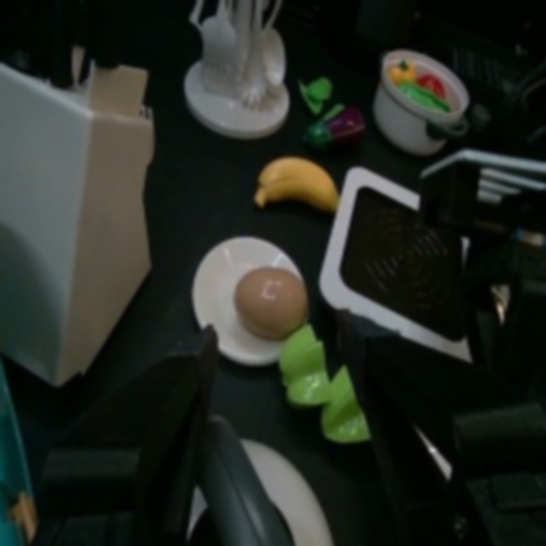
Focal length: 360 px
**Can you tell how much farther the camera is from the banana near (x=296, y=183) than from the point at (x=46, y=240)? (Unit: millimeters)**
Roughly 163 millimeters.

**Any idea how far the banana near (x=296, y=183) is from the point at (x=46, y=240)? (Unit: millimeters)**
Roughly 237 millimeters.

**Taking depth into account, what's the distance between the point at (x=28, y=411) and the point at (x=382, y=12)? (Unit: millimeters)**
Roughly 607 millimeters.

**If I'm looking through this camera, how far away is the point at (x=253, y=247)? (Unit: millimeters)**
Roughly 339 millimeters.

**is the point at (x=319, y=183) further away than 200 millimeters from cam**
Yes.

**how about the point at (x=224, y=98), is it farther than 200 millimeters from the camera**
Yes.

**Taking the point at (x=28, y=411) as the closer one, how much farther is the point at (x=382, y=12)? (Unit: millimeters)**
Roughly 316 millimeters.

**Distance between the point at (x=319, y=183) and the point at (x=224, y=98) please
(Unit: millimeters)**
Roughly 160 millimeters.

